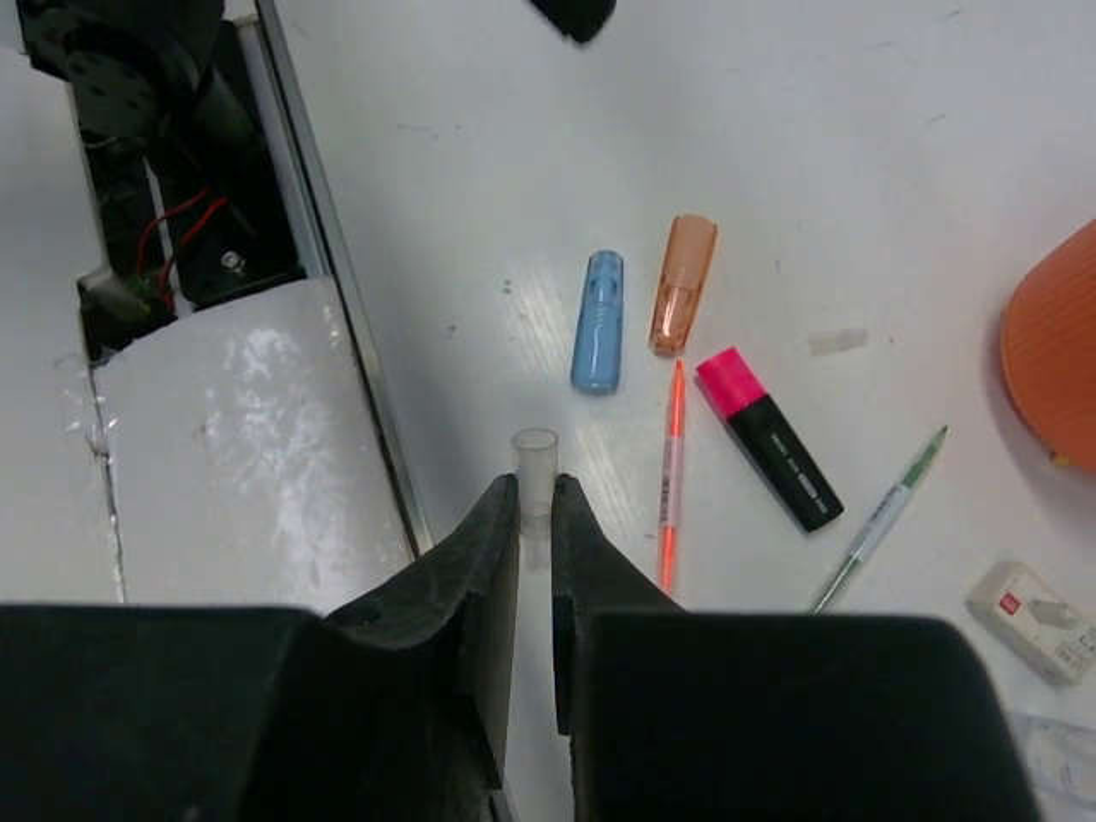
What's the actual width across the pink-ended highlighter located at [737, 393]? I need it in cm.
2.6 centimeters.
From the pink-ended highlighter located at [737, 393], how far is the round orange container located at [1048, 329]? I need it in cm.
15.3 centimeters.
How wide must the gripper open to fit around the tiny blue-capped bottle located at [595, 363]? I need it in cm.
2.3 centimeters.
